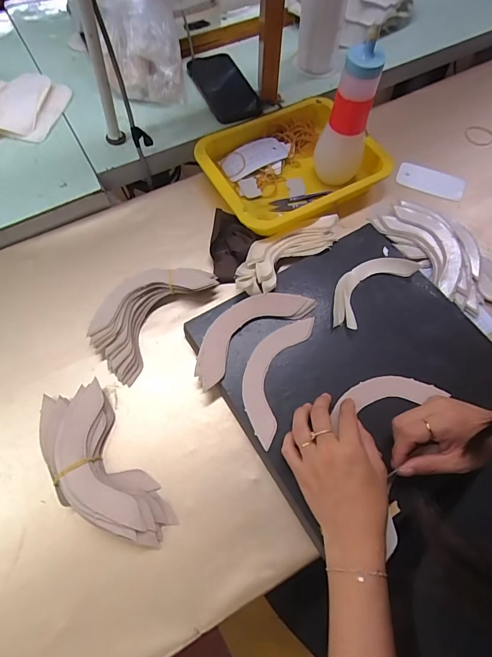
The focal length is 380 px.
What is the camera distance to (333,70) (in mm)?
668

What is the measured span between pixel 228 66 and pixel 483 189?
48.9cm

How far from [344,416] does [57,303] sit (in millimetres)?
386

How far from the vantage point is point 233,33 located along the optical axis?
0.697 meters

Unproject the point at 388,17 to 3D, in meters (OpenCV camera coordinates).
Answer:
(0.261, -0.567, 0.701)

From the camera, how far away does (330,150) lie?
584 mm

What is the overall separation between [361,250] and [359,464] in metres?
0.290

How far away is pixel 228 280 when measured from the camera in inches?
20.34

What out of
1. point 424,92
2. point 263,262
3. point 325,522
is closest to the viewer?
point 325,522

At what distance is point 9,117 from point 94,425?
49.0 cm

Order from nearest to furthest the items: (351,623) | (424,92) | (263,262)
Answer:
(351,623) → (263,262) → (424,92)

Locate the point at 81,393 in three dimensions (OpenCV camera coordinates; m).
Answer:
(-0.184, 0.073, 0.431)

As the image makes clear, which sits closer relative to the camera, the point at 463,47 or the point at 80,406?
the point at 80,406

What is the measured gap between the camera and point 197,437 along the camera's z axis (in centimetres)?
43.5

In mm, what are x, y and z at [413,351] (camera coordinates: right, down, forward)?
(200, 27, 459)

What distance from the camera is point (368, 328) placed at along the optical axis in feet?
1.533

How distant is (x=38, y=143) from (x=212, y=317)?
0.396 meters

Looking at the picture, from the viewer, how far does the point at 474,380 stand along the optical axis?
17.26 inches

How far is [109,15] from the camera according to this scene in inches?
22.04

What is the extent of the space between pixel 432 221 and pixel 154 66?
481 millimetres

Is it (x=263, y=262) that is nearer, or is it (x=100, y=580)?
(x=100, y=580)

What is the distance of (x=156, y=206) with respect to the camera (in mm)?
555

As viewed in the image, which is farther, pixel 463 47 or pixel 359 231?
pixel 463 47
